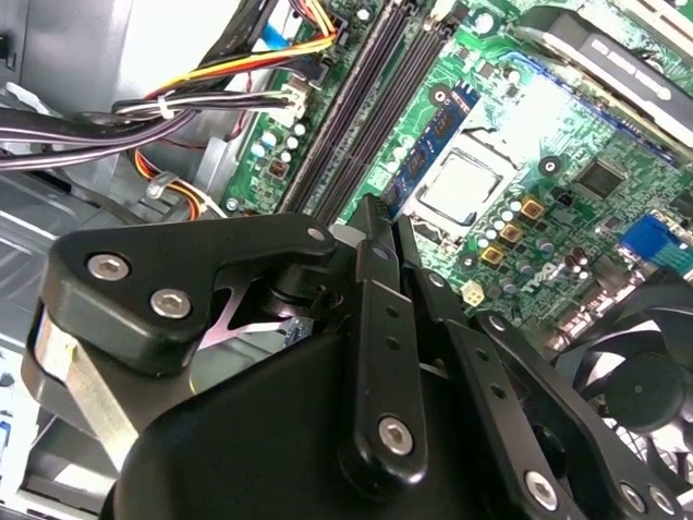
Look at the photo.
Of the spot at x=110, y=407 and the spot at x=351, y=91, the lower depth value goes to the spot at x=110, y=407.
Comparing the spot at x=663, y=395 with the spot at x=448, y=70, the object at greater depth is the spot at x=448, y=70.
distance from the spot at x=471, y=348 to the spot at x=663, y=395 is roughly 146 mm
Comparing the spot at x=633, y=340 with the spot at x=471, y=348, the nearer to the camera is the spot at x=471, y=348.
